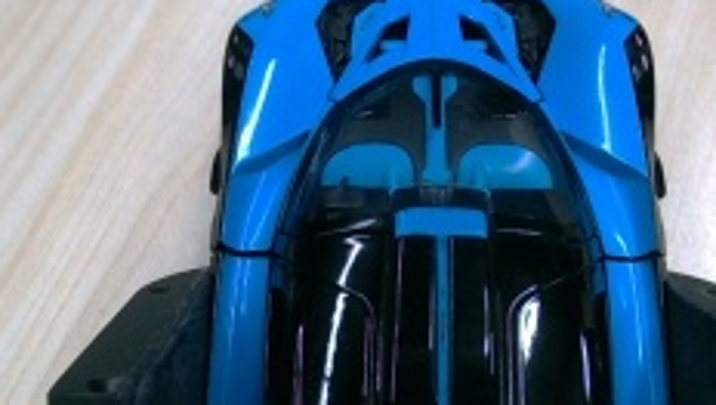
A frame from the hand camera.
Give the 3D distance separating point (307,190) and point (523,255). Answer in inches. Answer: Best guess: 1.1 inches.
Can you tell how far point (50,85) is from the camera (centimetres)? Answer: The depth is 14.5 centimetres.
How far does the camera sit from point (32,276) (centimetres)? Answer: The camera is 12.8 centimetres from point (32,276).
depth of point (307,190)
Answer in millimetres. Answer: The camera is 88 millimetres from point (307,190).
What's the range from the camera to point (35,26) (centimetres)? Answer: Its depth is about 15.3 centimetres.
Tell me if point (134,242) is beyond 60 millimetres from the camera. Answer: Yes
